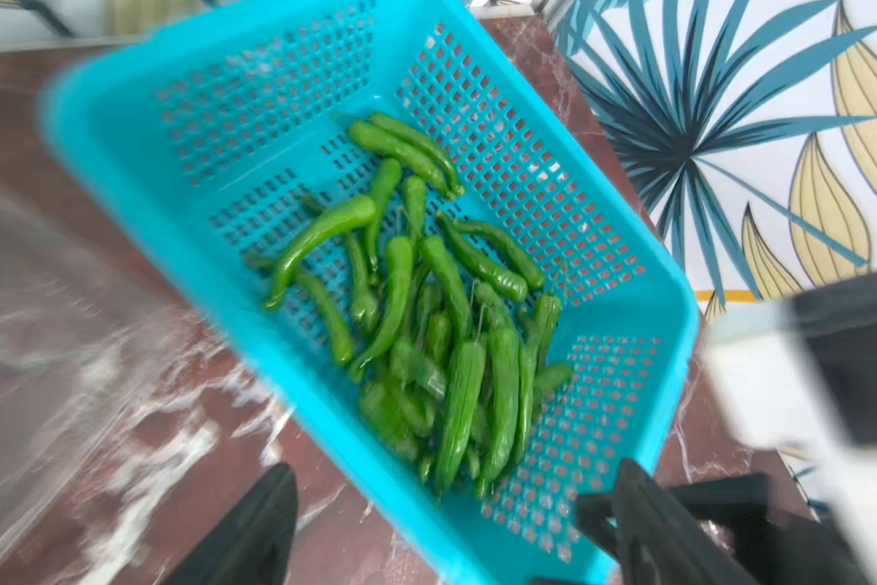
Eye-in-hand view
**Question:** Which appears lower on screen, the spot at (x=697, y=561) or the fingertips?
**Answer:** The spot at (x=697, y=561).

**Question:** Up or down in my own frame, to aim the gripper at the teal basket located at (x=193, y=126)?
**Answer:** Up.

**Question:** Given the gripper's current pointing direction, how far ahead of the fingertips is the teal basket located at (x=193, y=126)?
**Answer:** ~19.1 cm.

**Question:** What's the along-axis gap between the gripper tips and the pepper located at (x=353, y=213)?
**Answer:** ~22.7 cm.

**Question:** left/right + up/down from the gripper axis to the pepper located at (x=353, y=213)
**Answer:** 7.5 cm left; 3.4 cm down.

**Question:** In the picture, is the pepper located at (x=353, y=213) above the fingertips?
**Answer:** Yes.

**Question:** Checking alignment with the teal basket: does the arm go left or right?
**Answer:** Left.

